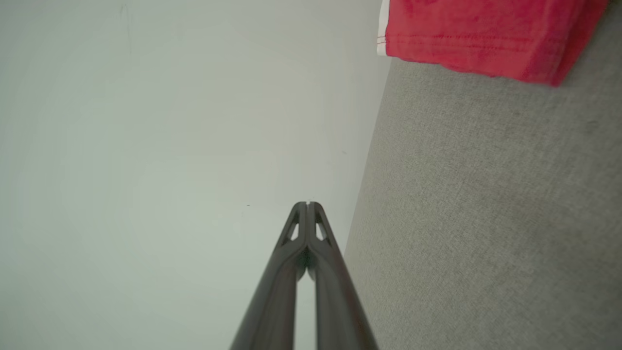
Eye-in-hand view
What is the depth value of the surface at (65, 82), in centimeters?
Approximately 40.2 centimeters.
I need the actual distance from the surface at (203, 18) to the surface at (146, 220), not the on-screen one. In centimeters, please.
~37.7 centimeters
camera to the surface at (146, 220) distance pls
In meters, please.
0.458 meters, roughly.
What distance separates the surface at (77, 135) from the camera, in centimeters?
About 42.6 centimeters.
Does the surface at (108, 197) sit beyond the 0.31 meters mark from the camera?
Yes
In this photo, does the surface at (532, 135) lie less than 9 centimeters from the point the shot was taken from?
No
